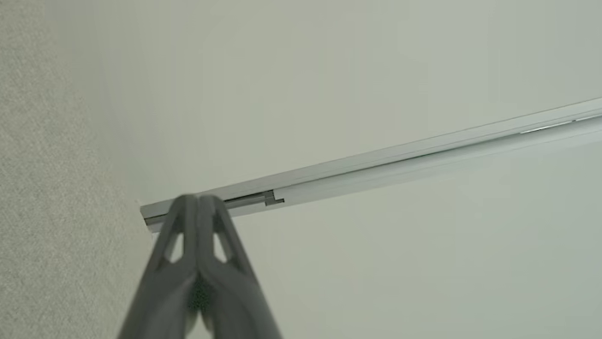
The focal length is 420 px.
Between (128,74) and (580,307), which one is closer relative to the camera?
(128,74)

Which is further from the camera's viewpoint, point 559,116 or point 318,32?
point 559,116

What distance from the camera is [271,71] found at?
26.77 inches

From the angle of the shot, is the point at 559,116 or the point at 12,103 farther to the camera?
the point at 559,116

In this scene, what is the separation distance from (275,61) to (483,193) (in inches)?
16.80

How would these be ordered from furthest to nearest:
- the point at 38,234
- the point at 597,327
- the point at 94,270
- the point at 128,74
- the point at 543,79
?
the point at 597,327 → the point at 543,79 → the point at 128,74 → the point at 94,270 → the point at 38,234

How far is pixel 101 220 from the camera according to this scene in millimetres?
321

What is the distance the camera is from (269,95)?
2.280ft

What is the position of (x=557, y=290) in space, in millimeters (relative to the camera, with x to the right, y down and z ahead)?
(477, 231, 898)

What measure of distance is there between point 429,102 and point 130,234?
0.532m

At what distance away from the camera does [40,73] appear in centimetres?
28.6

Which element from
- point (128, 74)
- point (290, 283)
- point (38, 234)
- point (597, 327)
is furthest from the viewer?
point (597, 327)

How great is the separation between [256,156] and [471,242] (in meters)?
0.425

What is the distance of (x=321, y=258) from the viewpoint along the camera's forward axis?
834 millimetres

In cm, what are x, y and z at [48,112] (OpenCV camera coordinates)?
(-18.6, -4.3, 28.3)

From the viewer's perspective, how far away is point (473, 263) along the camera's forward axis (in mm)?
861

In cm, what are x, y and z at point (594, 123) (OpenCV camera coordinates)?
(46.7, -7.4, 78.3)

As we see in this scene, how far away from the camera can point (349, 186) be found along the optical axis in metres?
0.784

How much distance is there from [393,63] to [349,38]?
0.262 feet

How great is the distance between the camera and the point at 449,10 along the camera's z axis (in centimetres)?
67.5

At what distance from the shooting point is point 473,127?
755 millimetres

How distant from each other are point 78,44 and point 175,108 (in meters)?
0.187

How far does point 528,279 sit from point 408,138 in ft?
1.252
